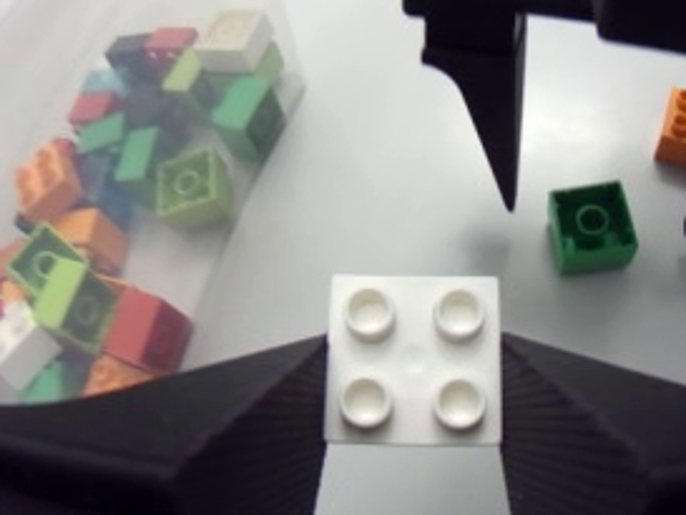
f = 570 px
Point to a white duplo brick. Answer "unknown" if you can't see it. (413,355)
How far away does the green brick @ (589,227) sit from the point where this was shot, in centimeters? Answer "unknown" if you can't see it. Maybe 22.2 centimeters.
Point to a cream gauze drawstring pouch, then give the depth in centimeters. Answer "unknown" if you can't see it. unknown
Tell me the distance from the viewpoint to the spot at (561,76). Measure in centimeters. About 26.9 centimeters.
